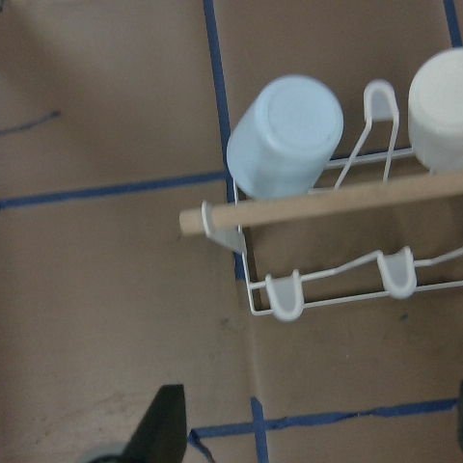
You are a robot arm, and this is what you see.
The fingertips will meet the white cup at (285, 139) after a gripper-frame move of 1 centimeter to the left, 10 centimeters up and 12 centimeters forward.
